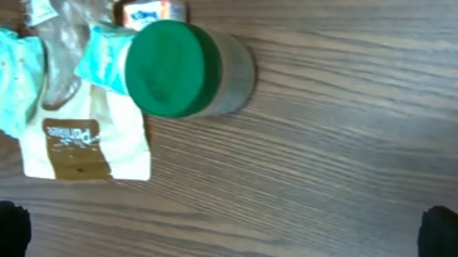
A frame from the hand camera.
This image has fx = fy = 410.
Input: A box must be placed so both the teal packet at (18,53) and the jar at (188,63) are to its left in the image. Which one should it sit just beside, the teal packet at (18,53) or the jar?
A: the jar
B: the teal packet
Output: A
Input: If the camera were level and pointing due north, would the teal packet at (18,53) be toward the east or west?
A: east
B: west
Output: B
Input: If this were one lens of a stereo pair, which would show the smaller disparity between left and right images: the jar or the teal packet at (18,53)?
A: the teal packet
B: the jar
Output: A
